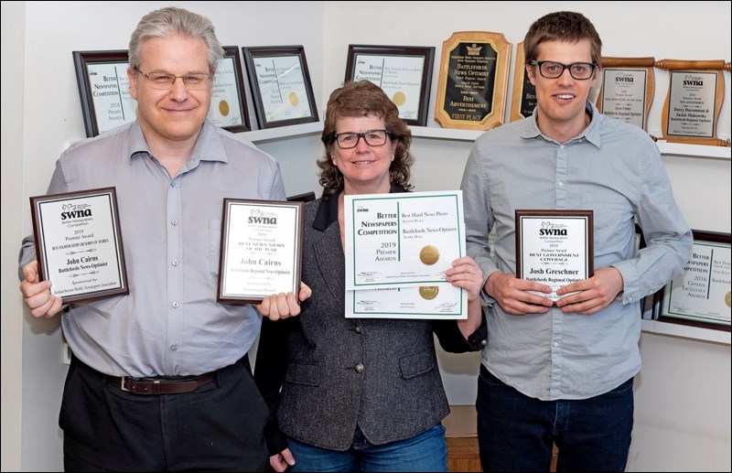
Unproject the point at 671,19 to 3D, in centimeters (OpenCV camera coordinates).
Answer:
(110, -78, 309)

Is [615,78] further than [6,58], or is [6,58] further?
[615,78]

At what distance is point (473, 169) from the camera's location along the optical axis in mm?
2447

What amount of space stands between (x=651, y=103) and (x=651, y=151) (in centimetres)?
83

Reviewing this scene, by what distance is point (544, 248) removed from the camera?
2.25 metres

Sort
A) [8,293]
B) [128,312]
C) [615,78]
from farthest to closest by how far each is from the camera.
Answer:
[615,78] → [8,293] → [128,312]

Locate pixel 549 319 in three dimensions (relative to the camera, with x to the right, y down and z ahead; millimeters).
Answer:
(496, 225, 2307)

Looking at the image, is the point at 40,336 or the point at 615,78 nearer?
the point at 40,336

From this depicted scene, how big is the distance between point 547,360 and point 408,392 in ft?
1.34

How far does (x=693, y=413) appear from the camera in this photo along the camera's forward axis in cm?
325

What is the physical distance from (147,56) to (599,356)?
1397 mm

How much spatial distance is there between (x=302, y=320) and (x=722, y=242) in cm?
164

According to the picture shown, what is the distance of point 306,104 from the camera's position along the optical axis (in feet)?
11.4

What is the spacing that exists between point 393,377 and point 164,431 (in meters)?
0.57

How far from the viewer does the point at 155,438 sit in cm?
204

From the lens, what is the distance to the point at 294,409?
7.22ft

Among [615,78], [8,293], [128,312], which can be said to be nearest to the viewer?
[128,312]

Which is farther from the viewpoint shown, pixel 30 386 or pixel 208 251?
pixel 30 386

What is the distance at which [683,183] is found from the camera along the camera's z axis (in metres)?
3.12

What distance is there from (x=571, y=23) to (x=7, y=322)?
1755 mm

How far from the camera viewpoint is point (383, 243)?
215 centimetres

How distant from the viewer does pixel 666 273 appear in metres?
2.36

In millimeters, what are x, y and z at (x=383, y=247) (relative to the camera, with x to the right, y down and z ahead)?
(45, 28, 2156)
